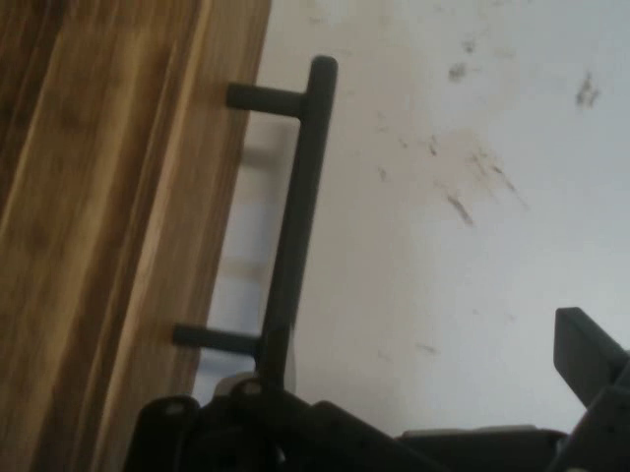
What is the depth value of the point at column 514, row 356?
Looks like 336 mm.
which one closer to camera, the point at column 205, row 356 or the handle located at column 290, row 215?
The handle located at column 290, row 215, I think.
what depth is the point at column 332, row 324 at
It's 344 mm away.
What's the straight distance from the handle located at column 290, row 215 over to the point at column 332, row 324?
The distance is about 82 mm.
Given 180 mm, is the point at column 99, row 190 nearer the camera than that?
no
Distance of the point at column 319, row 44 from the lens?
It's 397 mm away.
